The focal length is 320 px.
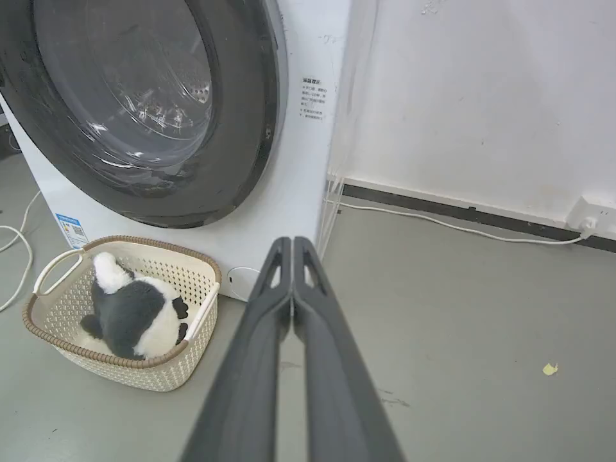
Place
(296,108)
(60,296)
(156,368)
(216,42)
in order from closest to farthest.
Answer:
(216,42), (296,108), (156,368), (60,296)

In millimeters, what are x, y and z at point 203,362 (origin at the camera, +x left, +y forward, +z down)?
(203, 592, 254)

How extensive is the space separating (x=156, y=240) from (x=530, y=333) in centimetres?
83.5

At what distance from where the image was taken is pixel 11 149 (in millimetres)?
1126

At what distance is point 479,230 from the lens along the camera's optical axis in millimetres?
986

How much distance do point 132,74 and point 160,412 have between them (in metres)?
0.558

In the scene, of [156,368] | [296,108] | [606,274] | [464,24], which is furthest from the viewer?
[606,274]

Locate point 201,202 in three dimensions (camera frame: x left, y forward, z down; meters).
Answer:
(0.161, 0.461, -0.043)

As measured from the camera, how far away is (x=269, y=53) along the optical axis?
314 mm

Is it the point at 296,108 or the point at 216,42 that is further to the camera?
the point at 296,108

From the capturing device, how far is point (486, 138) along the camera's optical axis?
85.8 cm

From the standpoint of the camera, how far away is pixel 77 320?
58.2 cm

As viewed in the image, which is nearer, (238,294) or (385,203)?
(238,294)

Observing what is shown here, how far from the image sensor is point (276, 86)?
33.2 cm

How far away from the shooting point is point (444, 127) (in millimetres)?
866

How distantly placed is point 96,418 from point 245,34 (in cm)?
62.4

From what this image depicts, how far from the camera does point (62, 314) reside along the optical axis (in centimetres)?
54.7

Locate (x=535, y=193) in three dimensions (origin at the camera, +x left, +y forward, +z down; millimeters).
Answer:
(-641, 918, -106)

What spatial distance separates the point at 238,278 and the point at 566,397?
0.674 m

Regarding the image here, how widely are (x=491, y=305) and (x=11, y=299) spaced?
111.2cm

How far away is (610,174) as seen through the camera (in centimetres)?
84.3

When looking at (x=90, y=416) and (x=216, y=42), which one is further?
(x=90, y=416)

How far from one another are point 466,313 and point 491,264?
209 mm
